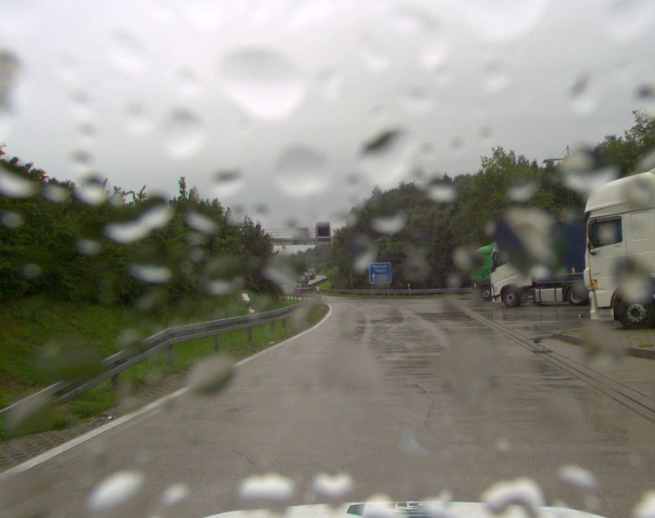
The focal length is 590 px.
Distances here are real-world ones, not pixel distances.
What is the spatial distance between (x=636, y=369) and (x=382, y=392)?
13.5 feet

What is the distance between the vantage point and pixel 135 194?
21.8 m

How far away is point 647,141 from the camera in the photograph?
3301 cm

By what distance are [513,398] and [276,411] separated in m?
2.93

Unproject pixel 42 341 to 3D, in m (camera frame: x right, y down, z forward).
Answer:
(-5.70, 1.66, 12.73)

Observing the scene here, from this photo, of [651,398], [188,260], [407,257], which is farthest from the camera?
[407,257]

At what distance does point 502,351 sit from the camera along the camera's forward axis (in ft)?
40.3

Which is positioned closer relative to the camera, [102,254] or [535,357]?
[535,357]

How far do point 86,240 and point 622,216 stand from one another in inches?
522

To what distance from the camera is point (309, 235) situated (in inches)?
2517

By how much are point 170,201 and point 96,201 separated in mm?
7044

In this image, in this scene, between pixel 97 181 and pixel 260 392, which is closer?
pixel 260 392

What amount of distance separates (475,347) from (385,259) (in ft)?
189

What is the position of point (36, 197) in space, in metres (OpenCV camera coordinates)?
(-6.38, -1.33, 14.07)

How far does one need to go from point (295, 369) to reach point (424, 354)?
2992mm

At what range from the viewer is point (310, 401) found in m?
7.60

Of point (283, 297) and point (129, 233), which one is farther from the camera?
point (283, 297)

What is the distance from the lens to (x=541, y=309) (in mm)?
26372

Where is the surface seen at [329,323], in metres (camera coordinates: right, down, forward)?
(0.19, 2.41, 22.14)

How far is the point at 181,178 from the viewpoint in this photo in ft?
80.1

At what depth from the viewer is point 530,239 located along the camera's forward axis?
29.3 m

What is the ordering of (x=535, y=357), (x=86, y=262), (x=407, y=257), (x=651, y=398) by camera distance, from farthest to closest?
(x=407, y=257)
(x=86, y=262)
(x=535, y=357)
(x=651, y=398)

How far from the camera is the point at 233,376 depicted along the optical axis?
9.87 meters
